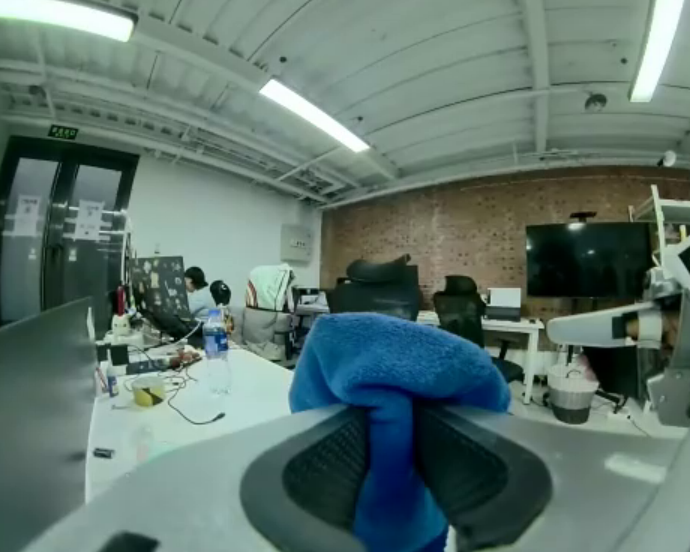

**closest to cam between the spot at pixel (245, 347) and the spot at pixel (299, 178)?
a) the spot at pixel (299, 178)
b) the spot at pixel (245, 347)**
b

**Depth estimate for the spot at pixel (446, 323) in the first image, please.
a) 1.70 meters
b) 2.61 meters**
a

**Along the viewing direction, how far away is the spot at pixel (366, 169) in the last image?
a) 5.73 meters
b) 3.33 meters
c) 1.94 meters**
b

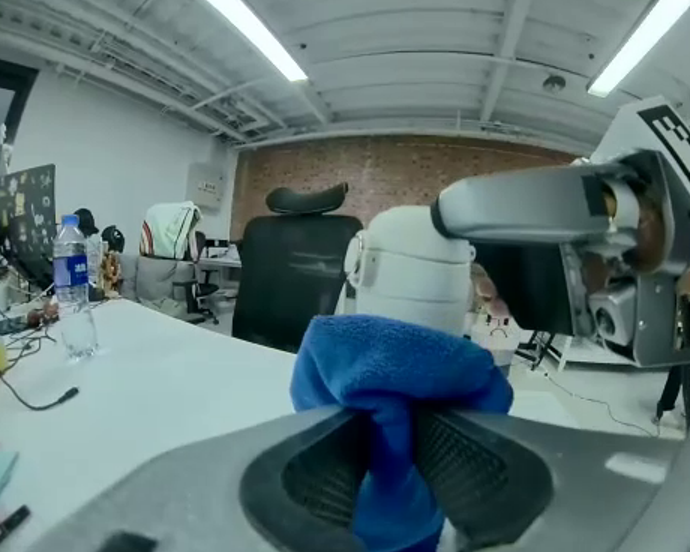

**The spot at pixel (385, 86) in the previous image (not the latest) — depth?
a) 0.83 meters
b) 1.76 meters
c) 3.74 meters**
b

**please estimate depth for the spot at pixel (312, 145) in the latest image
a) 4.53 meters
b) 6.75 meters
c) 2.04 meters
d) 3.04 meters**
d

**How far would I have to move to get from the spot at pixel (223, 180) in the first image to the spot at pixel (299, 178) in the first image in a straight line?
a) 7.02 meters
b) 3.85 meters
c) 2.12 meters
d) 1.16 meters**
d

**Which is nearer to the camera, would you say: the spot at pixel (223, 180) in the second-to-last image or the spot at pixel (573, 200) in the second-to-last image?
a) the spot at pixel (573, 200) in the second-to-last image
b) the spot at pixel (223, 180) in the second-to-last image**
a

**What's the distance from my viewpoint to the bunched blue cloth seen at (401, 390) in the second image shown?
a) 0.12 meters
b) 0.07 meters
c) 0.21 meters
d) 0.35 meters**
b

